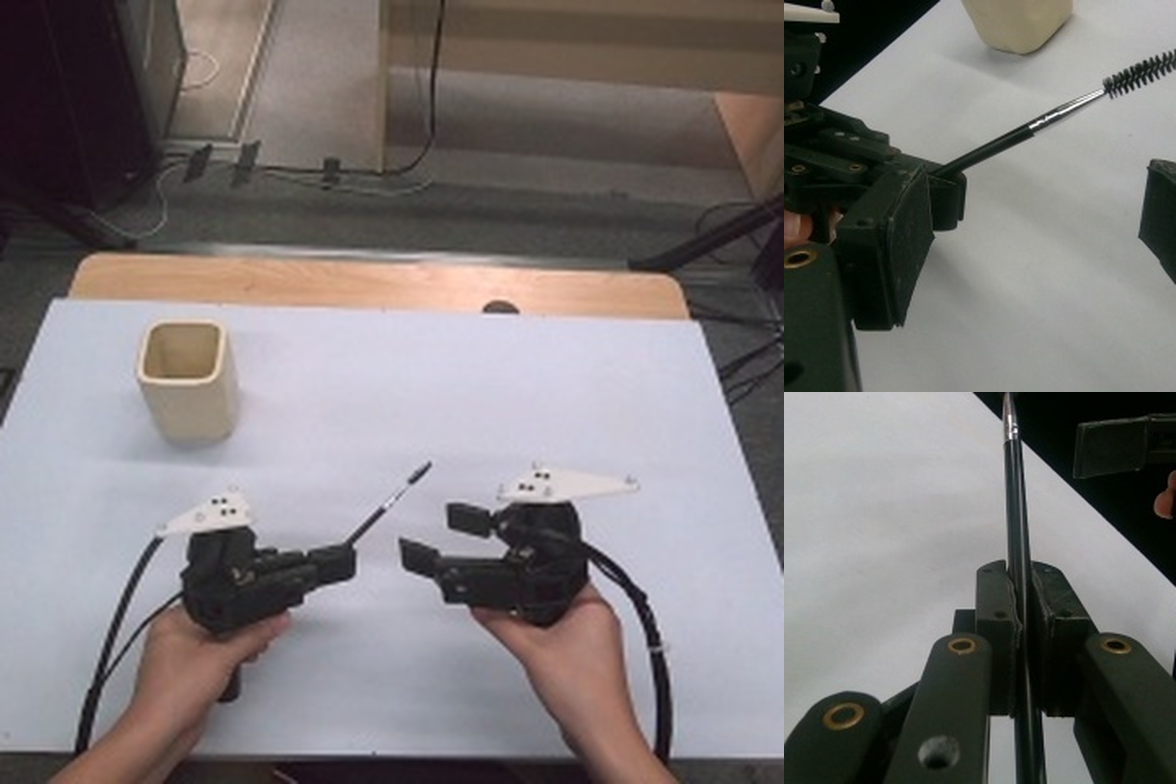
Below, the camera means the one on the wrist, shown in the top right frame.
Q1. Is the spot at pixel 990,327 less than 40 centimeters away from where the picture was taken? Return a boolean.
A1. true

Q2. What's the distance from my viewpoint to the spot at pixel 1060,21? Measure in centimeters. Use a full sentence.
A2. The range from the camera to the spot at pixel 1060,21 is 33.4 centimeters.

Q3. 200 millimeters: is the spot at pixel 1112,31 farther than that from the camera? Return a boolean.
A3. true

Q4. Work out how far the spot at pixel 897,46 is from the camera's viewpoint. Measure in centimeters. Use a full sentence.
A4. From the lens, the spot at pixel 897,46 is about 47.8 centimeters away.

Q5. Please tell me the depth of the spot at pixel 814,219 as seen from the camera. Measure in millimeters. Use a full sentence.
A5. The depth of the spot at pixel 814,219 is 175 millimeters.

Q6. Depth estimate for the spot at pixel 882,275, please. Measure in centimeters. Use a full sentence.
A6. Looking through the camera, the spot at pixel 882,275 is about 7.4 centimeters away.

